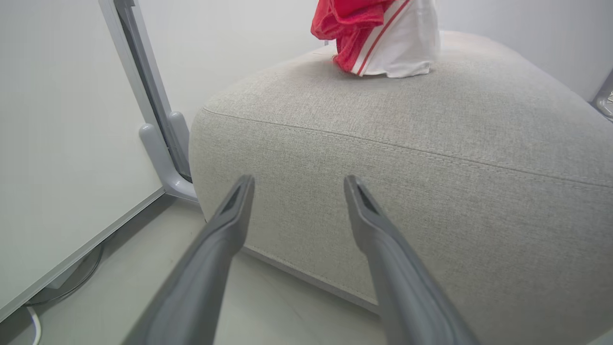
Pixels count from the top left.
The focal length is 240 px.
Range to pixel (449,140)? 20.7cm
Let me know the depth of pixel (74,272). 46.1cm
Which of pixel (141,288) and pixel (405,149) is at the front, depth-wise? Pixel (405,149)
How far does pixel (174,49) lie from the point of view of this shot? 53.3cm
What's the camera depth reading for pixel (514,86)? 26.6cm
